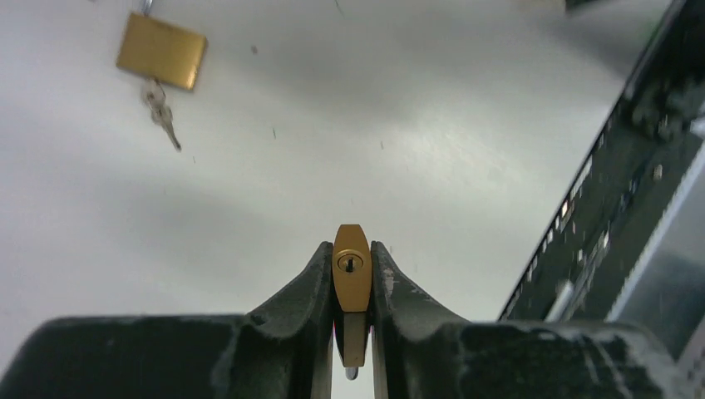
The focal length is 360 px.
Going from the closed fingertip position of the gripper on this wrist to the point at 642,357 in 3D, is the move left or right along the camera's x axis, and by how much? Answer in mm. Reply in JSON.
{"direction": "right", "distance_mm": 27}

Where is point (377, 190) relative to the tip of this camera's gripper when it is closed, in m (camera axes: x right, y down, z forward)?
(0.021, -0.029, 0.220)

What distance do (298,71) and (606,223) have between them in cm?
37.2

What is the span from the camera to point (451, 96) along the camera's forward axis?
14.40 inches

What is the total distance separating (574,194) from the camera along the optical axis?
393 millimetres

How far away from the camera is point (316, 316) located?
0.076 metres

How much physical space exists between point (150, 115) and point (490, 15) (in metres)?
0.347

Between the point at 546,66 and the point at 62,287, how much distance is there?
0.534 m

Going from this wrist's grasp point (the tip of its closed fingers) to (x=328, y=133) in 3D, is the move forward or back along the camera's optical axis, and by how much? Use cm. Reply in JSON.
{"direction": "forward", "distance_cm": 20.7}

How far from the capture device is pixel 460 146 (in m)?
0.373

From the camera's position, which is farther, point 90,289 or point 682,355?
point 682,355

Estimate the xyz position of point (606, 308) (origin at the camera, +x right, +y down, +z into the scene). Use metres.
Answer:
(0.287, 0.125, 0.412)

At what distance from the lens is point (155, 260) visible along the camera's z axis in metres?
0.352

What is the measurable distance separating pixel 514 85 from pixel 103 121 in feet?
1.328

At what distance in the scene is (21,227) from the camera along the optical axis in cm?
33.5

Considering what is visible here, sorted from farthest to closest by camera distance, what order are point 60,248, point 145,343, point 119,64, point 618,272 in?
1. point 618,272
2. point 60,248
3. point 119,64
4. point 145,343

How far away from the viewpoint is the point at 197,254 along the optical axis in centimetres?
35.6

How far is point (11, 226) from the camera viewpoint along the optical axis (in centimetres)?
33.4

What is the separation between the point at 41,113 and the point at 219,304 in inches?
9.49

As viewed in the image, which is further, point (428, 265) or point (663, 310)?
point (663, 310)

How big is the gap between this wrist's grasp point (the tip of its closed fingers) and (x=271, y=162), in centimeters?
22.8

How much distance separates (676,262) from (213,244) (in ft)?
1.705

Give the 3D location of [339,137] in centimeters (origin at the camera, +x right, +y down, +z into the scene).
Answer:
(-1.8, -6.3, 35.8)

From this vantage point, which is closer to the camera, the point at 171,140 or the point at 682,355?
the point at 171,140

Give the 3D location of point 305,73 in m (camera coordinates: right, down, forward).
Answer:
(-0.051, -0.123, 0.348)

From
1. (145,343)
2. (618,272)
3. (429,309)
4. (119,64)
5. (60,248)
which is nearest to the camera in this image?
(145,343)

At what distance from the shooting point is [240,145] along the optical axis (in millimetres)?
349
